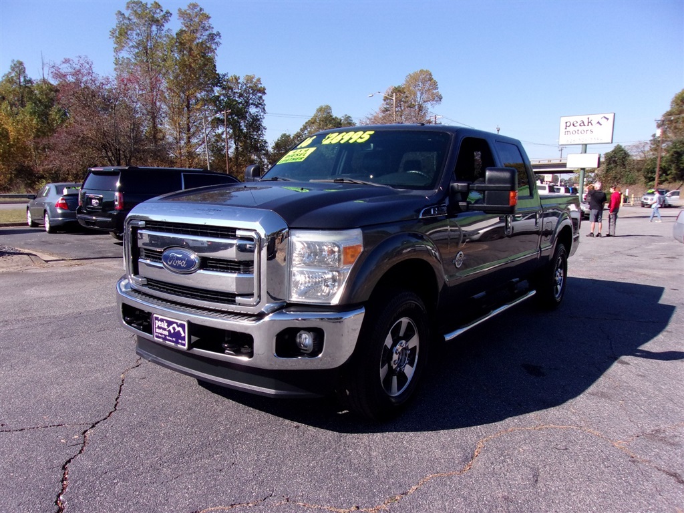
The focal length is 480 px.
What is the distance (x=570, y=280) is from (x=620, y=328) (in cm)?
319

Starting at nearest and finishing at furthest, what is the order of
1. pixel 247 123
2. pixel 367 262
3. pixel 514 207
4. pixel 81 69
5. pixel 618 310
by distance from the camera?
pixel 367 262
pixel 514 207
pixel 618 310
pixel 81 69
pixel 247 123

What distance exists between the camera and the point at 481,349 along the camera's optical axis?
467 cm

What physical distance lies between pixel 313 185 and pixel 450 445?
2.04 metres

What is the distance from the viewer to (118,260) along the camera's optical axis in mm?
9570

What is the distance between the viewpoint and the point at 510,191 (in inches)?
136

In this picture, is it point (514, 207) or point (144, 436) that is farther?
point (514, 207)

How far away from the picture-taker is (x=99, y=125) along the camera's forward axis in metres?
23.5

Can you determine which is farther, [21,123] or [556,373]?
[21,123]

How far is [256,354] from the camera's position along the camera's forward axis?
2.64m

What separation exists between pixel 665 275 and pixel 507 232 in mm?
6616

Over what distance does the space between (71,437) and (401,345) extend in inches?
83.3

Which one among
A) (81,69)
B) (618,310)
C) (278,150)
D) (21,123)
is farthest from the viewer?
(278,150)

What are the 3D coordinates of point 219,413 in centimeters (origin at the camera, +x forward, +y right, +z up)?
(324, -82, -105)

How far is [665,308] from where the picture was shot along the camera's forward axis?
21.5 ft

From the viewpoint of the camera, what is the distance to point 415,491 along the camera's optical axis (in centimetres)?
247

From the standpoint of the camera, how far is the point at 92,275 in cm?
798

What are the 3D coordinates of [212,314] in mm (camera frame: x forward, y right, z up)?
(2803, -753, -339)

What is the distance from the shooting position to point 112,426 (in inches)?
120

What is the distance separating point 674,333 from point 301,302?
4830mm

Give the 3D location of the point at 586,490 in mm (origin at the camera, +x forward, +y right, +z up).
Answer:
(2512, 1268, -1216)

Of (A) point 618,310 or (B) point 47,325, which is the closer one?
(B) point 47,325

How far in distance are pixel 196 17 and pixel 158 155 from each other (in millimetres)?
17606
